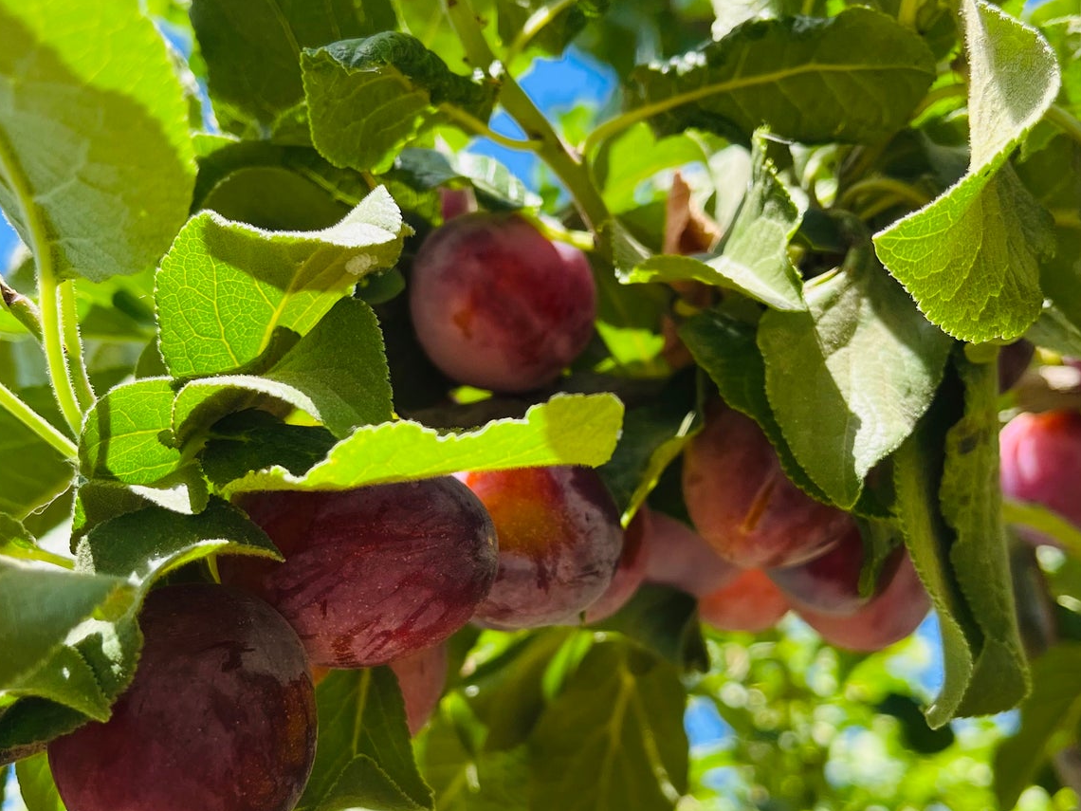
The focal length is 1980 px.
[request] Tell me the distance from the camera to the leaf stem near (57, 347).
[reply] 33.4 centimetres.
